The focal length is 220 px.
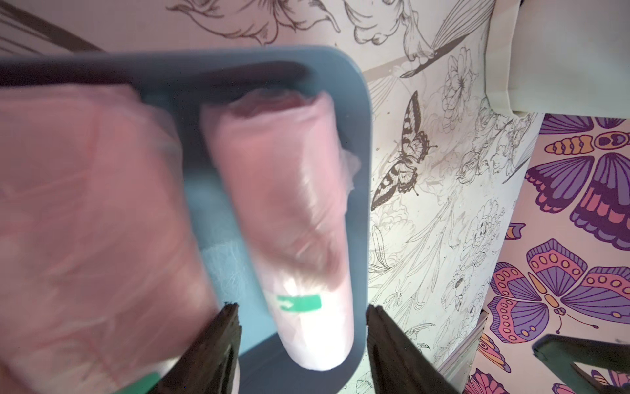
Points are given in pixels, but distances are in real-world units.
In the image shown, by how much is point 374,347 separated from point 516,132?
381 millimetres

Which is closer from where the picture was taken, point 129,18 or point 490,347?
point 129,18

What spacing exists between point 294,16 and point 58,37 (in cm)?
8.7

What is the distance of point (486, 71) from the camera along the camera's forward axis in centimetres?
21.3

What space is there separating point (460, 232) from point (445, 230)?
52 mm

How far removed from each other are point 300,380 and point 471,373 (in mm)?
745

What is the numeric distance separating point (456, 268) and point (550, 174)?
0.262 metres

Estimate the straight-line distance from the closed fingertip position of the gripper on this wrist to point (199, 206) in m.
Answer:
0.067

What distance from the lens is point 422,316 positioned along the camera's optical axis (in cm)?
31.0

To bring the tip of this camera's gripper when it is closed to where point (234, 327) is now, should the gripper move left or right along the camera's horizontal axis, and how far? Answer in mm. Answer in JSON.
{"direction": "left", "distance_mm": 28}

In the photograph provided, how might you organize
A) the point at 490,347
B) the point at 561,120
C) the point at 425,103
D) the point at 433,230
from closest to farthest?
1. the point at 425,103
2. the point at 433,230
3. the point at 561,120
4. the point at 490,347

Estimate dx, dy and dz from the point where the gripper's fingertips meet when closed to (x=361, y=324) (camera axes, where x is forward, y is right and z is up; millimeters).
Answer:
(44, 35, -27)

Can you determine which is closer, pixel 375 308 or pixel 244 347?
pixel 375 308

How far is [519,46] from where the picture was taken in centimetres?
19.0

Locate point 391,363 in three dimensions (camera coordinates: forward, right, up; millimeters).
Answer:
(71, 28, -51)

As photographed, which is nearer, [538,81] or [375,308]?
[375,308]

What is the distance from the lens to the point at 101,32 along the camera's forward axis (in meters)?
0.072

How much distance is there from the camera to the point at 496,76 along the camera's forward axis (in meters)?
0.209

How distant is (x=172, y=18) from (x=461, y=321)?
1.924 ft

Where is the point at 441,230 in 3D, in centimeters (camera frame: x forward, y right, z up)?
(26.6, 16.5, -4.2)

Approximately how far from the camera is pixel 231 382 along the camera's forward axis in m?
0.085

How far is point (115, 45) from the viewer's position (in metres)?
0.075

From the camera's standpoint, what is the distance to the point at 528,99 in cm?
21.3

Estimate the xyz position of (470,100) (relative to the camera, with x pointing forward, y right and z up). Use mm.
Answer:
(218, 163, 86)

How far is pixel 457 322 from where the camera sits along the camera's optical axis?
1.383 ft

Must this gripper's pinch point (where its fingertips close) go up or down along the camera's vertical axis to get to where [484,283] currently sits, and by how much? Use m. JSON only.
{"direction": "down", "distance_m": 0.123}

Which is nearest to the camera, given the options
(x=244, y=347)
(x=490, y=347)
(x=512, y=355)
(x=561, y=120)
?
(x=244, y=347)
